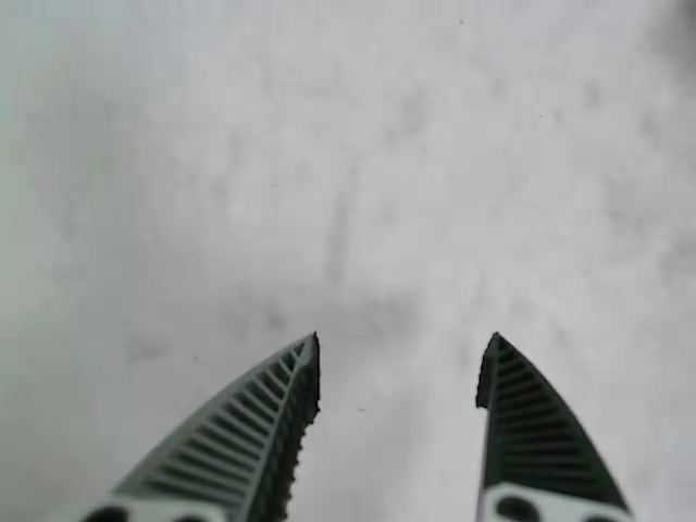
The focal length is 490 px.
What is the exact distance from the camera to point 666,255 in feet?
0.467

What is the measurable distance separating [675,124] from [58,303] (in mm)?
206

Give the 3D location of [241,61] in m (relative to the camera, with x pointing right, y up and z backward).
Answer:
(-0.036, 0.067, -0.165)

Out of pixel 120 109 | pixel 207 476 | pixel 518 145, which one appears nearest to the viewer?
pixel 207 476

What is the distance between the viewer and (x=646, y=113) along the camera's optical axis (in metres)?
0.145

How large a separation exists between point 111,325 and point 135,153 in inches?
2.34

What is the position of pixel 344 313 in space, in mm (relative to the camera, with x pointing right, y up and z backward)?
(-1, -16, -156)

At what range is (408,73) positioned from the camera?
0.156 meters

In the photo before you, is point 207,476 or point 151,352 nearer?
point 207,476

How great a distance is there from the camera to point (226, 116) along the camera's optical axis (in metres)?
0.165

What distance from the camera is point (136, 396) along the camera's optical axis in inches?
6.54

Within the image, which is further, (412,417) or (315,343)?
(412,417)

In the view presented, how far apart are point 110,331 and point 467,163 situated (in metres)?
0.131

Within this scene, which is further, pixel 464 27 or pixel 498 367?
pixel 464 27

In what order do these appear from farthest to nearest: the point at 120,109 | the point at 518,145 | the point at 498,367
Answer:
the point at 120,109
the point at 518,145
the point at 498,367

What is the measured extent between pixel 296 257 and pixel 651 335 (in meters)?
0.108

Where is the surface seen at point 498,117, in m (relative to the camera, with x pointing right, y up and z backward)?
(0.046, 0.044, -0.151)

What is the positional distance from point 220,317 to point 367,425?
59 millimetres

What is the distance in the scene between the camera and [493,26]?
0.153 m

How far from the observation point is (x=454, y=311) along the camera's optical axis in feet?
0.495

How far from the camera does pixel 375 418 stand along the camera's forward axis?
153 millimetres

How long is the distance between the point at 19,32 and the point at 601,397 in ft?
0.763

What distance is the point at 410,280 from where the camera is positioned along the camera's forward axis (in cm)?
15.3
